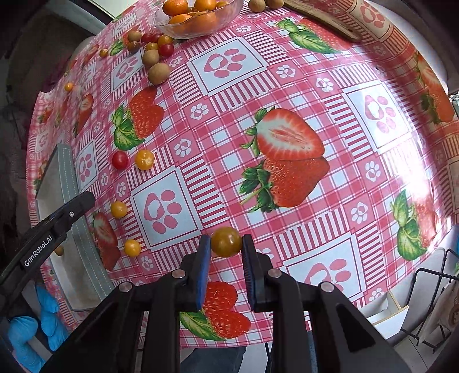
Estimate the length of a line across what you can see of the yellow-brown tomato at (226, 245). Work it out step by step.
Real span ≈ 2.2 cm
Edges: (225, 226), (227, 257)
Span in pixels = √((227 − 225)² + (257 − 226)²) = 31 px
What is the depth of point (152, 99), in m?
0.18
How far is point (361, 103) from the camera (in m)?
0.12
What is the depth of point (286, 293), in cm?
6.0
